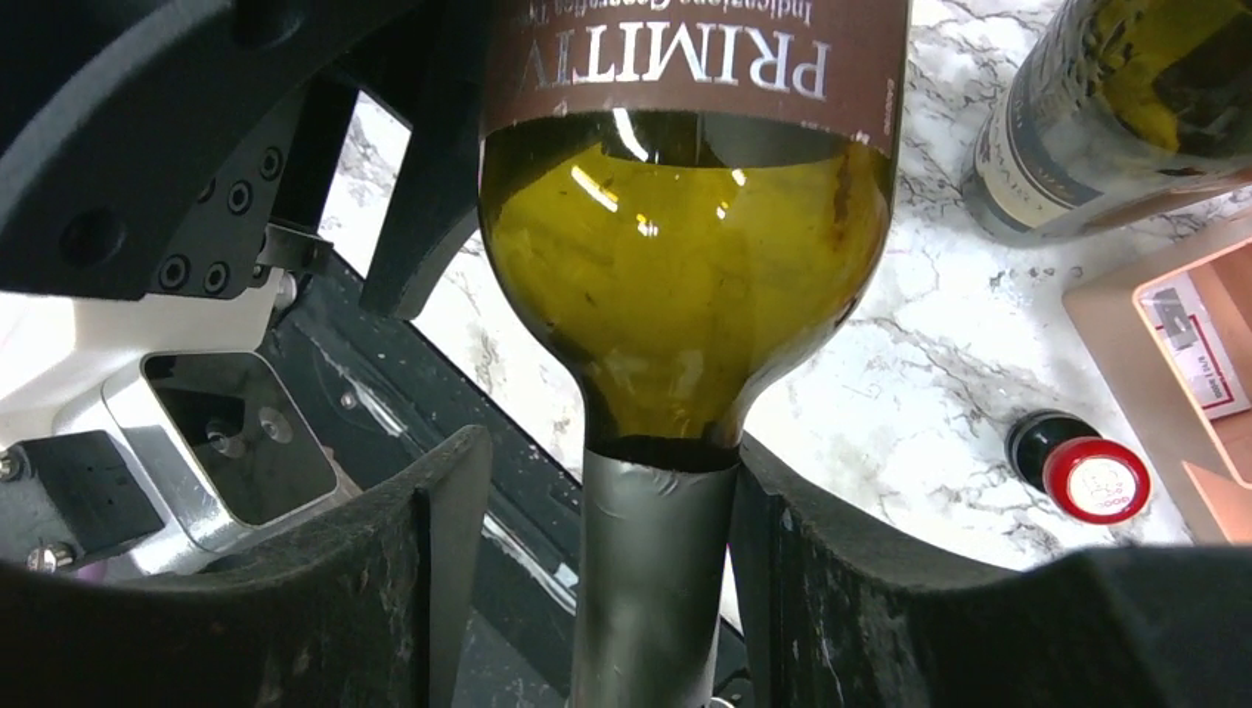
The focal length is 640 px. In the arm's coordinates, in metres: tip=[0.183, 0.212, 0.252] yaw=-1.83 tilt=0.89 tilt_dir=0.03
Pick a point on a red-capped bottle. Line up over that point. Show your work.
Red-capped bottle: at (1094, 475)
Where the gripper would land: (757, 375)
Error right in the image ≈ 0.147 m
Error up in the image ≈ -0.036 m
Image right, in the arm's axes = (cos(yaw), sin(yaw)) = (cos(-1.83), sin(-1.83)) = (-0.256, -0.967)
Image up, in the arm's axes = (-sin(yaw), cos(yaw)) = (0.967, -0.256)
Move = error right * image right + error up * image up = 0.147 * (-0.256, -0.967) + (-0.036) * (0.967, -0.256) = (-0.072, -0.133) m
Goal = tip + move = (0.183, 0.212) + (-0.072, -0.133) = (0.111, 0.079) m
Length of the move = sqrt((-0.072)^2 + (-0.133)^2) = 0.151 m
Lined up to begin with (within 0.02 m)? 0.151 >= 0.02, so no
